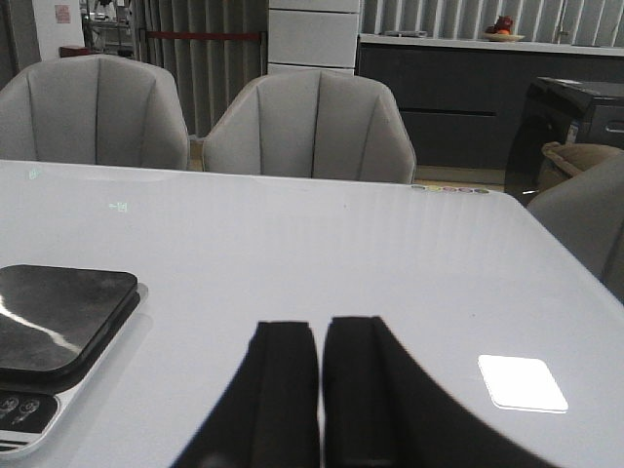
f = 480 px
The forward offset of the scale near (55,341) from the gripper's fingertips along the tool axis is 8.1 inches.
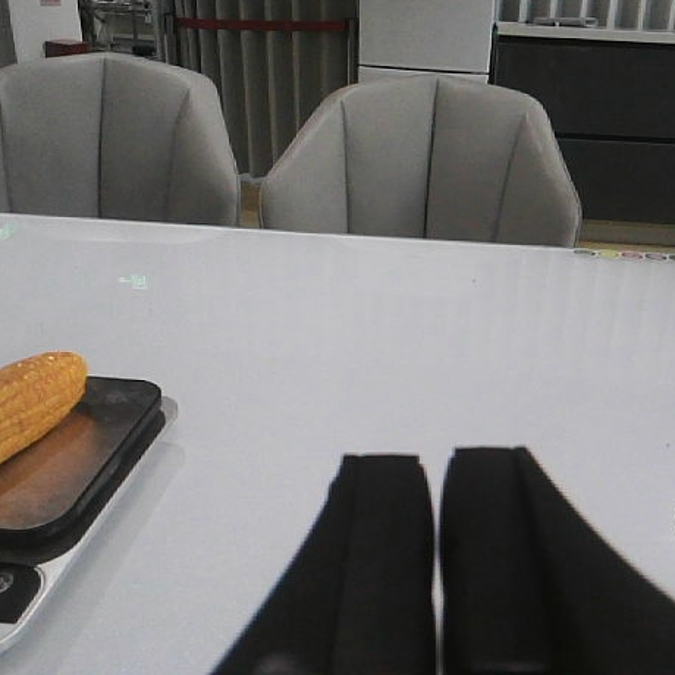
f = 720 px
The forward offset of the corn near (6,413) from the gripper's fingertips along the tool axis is 8.7 inches.
